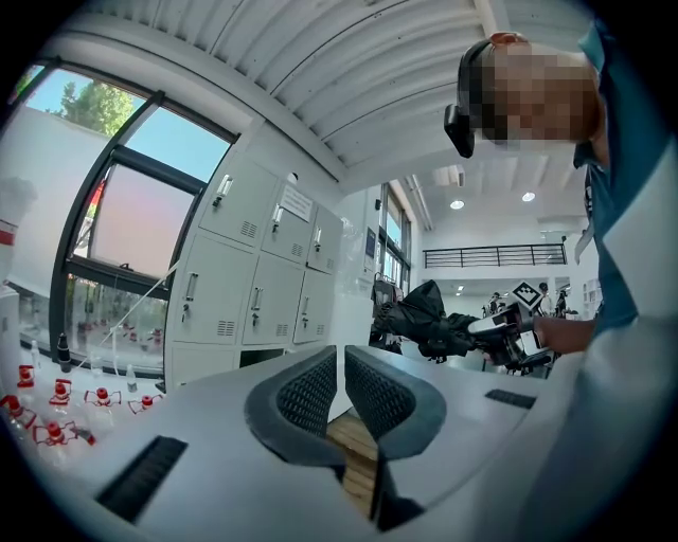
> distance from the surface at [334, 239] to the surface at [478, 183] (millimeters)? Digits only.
6048
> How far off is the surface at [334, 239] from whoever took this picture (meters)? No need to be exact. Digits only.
1.22
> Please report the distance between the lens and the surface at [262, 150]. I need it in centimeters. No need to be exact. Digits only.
120
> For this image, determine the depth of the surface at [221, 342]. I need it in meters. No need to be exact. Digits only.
0.59
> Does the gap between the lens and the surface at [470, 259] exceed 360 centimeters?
Yep.
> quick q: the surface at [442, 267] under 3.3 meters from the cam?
Nope.
